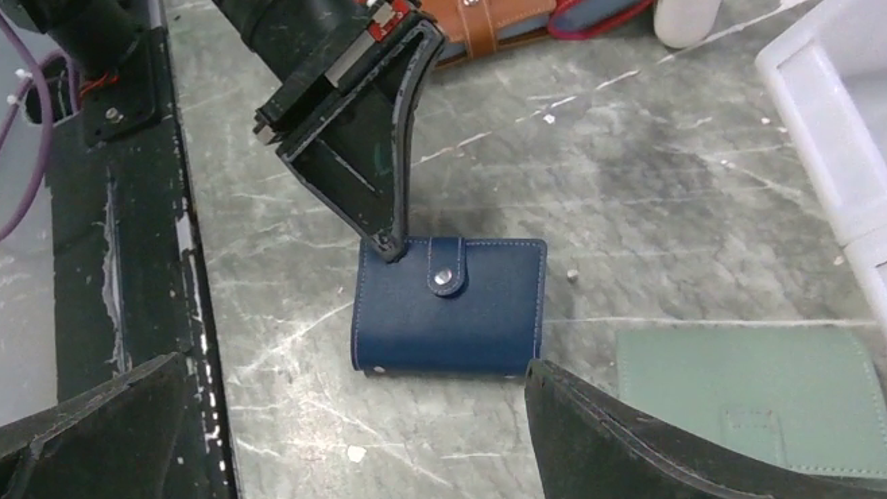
The gripper's remaining advance to be level with the pale green wallet is 2.2 inches.
From the hand's current position, the pale green wallet is to the right.
